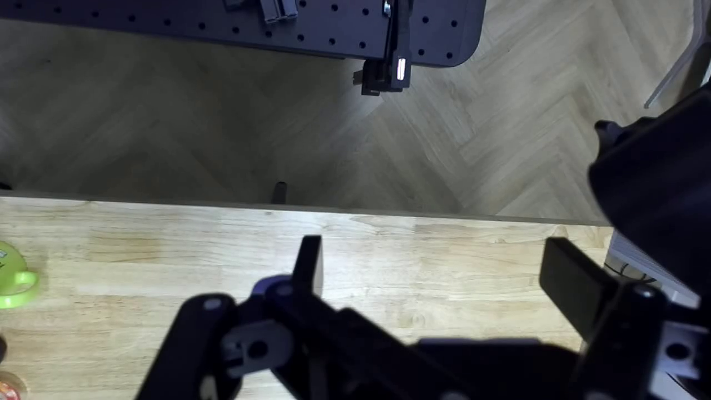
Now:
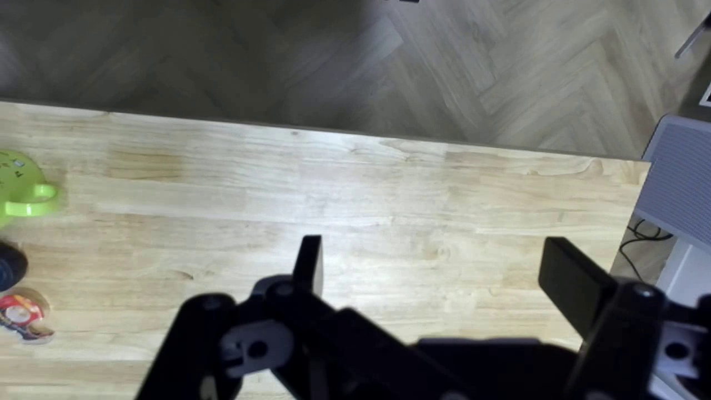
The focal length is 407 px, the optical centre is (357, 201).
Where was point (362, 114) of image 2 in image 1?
[346, 170]
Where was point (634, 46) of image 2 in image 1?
[604, 99]
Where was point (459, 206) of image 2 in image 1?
[431, 275]
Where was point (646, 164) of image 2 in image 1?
[609, 229]
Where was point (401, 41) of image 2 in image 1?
[382, 100]
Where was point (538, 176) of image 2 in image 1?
[506, 244]
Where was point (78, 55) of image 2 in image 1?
[71, 123]
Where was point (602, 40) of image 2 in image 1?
[574, 94]
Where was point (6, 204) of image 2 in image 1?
out of view
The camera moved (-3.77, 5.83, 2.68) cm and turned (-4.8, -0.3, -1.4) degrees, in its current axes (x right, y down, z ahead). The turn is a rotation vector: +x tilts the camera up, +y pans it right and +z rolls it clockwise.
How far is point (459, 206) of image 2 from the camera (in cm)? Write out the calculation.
Match in image 1: (431, 275)
Lens distortion: small
Corrected for the turn = (431, 275) rotated by (4.8, 0.3, 1.4) degrees = (431, 242)
Disparity in y = 242 - 206 = 36 px
Pixels from centre = 242 - 201 = 41 px
Depth = (focal length * move down - pixels from centre * move ahead) / disparity = (407 * 5.83 - 41 * 2.68) / 36 = (2372.81 - 109.88) / 36 = 2262.93 / 36 = 62.9 cm
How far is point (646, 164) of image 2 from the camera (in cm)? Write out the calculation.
Match in image 1: (609, 229)
Lens distortion: small
Corrected for the turn = (609, 229) rotated by (4.8, 0.3, 1.4) degrees = (611, 201)
Disparity in y = 201 - 164 = 37 px
Pixels from centre = 201 - 201 = 0 px
Depth = (focal length * move down - pixels from centre * move ahead) / disparity = (407 * 5.83 - 0 * 2.68) / 37 = (2372.81 - 0) / 37 = 2372.81 / 37 = 64.1 cm
